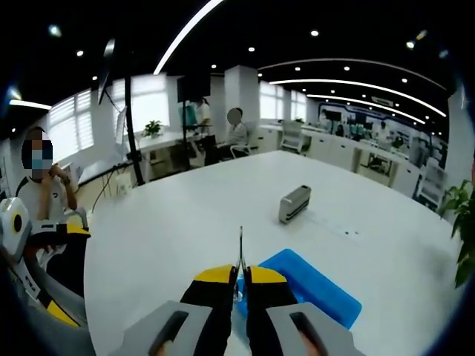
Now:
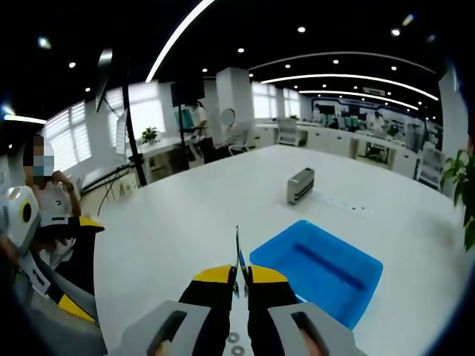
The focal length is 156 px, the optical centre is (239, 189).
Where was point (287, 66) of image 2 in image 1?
[297, 68]
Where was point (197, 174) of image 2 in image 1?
[195, 177]
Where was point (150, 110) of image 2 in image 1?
[155, 103]
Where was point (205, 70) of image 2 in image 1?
[214, 66]
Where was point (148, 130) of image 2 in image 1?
[152, 123]
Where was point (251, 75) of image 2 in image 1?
[260, 75]
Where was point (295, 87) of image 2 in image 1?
[304, 90]
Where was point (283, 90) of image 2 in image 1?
[291, 93]
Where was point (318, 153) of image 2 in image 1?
[319, 164]
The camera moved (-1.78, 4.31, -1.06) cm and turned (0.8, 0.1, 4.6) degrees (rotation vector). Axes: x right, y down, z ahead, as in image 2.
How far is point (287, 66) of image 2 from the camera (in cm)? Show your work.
In image 1: (297, 68)
Lens distortion: too large to triangulate
Depth: about 303.2 cm
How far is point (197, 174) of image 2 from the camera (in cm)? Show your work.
In image 1: (195, 177)
Lens distortion: small
Without the rotation = (195, 177) rotated by (-0.8, -0.1, -4.6) degrees = (194, 183)
Parallax in y = 183 - 174 = 9 px, too small to triangulate
Depth: about 64.4 cm
